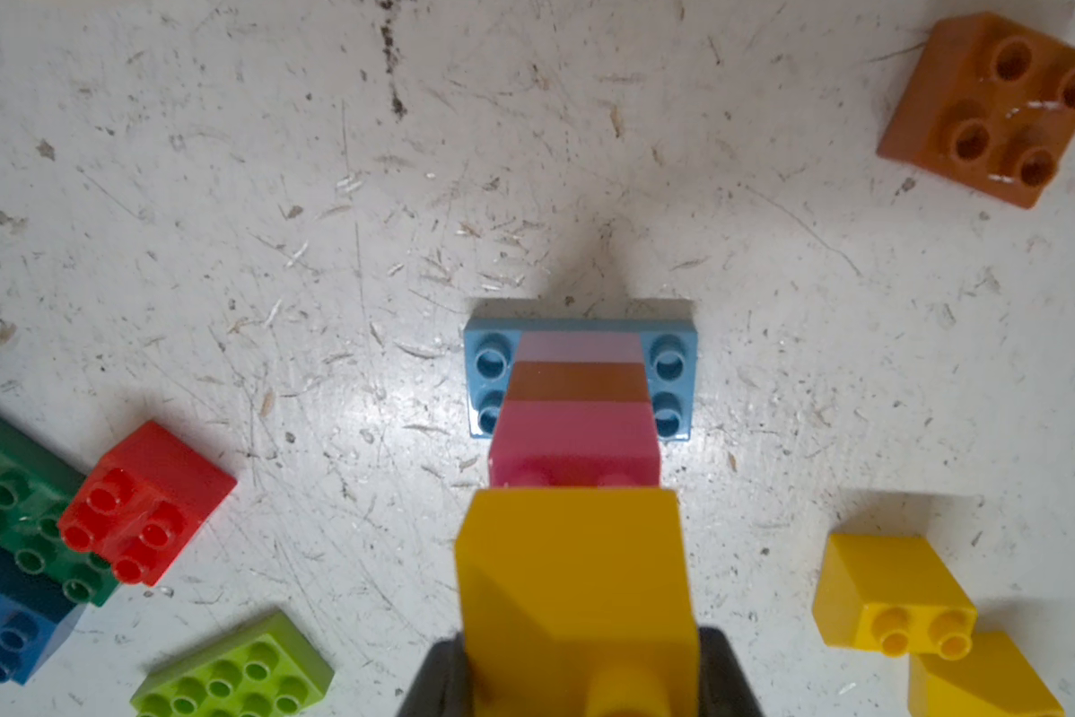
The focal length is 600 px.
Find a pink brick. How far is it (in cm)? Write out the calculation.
Position in the image: (581, 347)
Edge pixels: (519, 345), (643, 348)
Span in the image = sqrt((643 - 519)**2 + (348 - 345)**2) = 124 px
Real span ~ 3.3 cm
Distance = focal length * real span / span in the image = 600 * 3.3 / 124 = 16.0 cm
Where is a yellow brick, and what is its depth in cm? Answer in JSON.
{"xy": [892, 605], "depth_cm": 17.0}
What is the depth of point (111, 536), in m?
0.174
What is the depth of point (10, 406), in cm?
18.4
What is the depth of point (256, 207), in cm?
16.4
